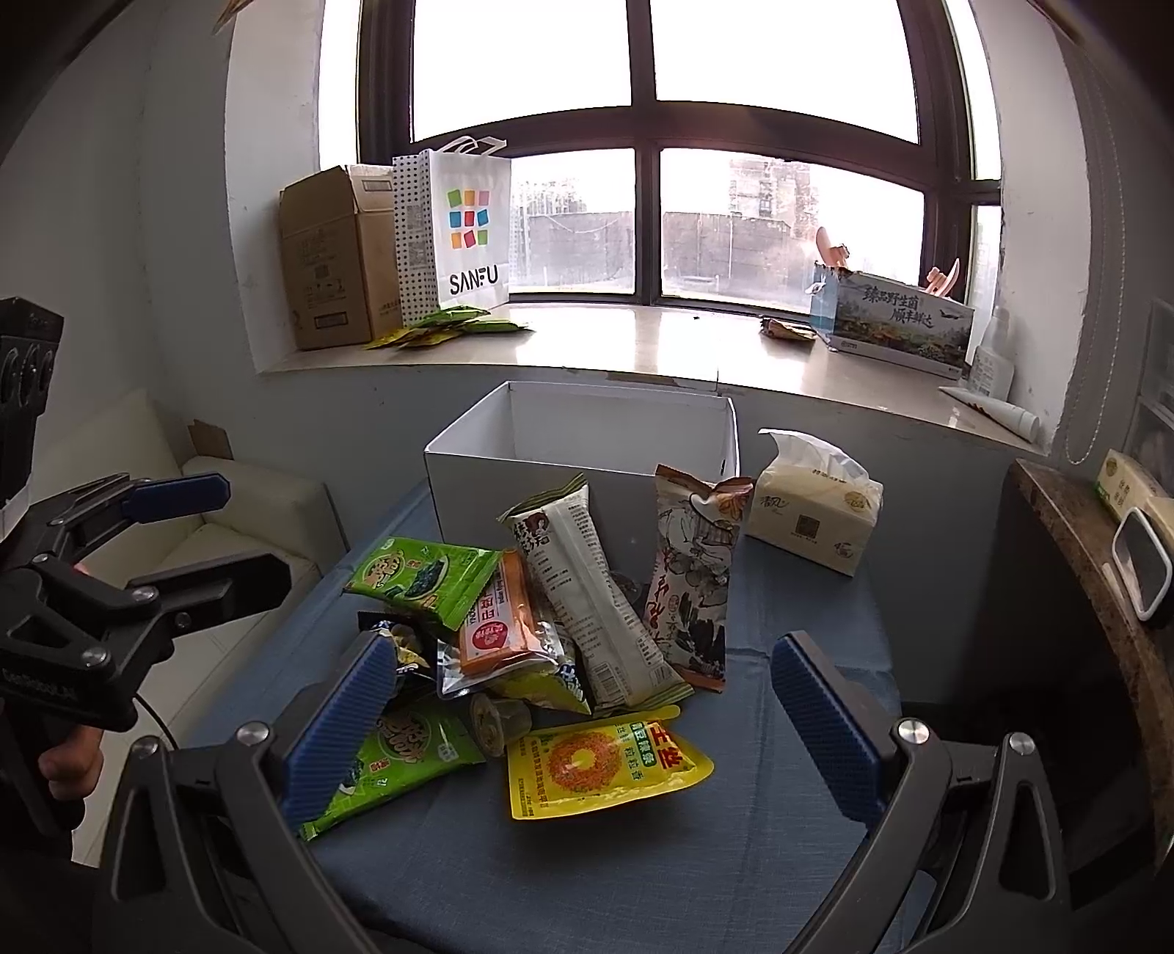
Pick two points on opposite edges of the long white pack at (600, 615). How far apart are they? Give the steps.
Actual size ≈ 16.9 cm
Opposite edges: (543, 505), (649, 707)
Size in pixels = √((649 − 543)² + (707 − 505)²) = 228 px
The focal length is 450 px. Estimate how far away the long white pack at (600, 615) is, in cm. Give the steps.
Depth = focal length × actual size / size in pixels = 450 × 16.9 / 228 = 33.4 cm
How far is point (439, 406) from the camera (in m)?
0.678
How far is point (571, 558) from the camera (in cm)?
32.4
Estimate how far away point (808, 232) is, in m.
0.812
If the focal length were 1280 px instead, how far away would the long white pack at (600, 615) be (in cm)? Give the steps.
Depth = focal length × actual size / size in pixels = 1280 × 16.9 / 228 = 94.9 cm
